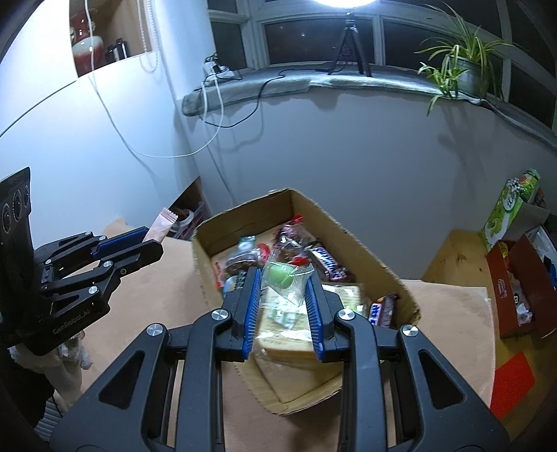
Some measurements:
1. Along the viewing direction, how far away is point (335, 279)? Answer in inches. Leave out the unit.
10.0
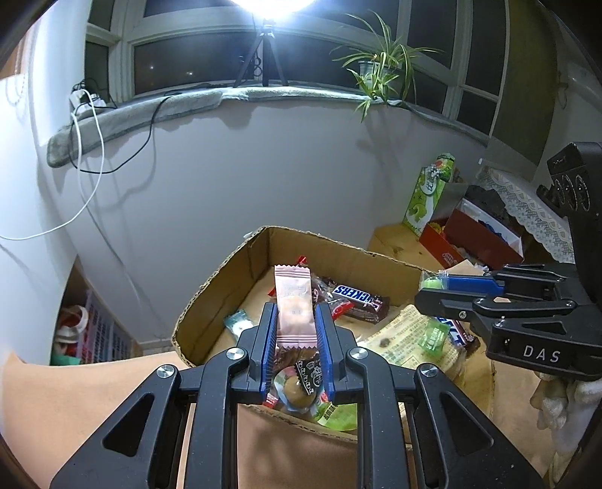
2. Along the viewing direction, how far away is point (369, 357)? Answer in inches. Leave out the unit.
3.0
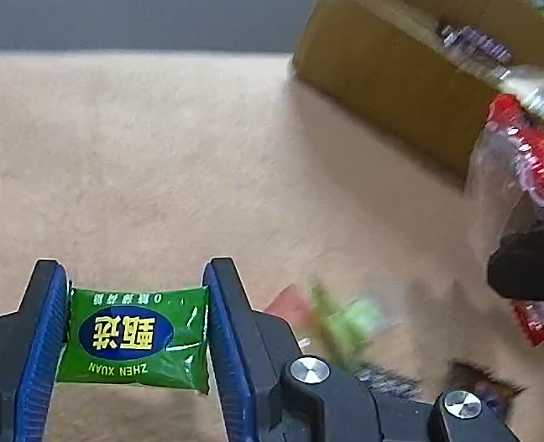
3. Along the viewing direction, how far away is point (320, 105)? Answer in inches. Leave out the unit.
10.4
